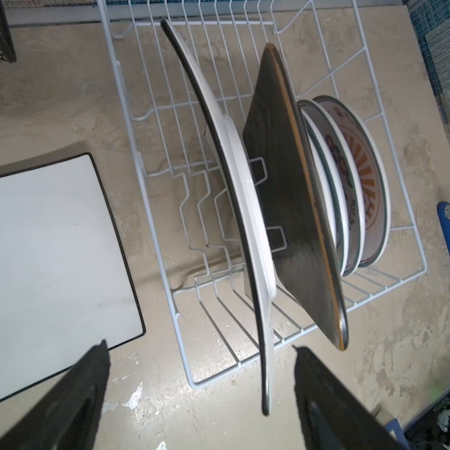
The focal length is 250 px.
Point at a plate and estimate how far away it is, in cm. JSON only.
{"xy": [368, 161], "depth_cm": 22.2}
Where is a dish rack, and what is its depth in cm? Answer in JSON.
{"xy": [228, 30], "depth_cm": 40.9}
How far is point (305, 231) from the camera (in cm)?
18.8
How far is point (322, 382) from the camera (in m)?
0.072
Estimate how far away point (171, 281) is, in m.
0.340
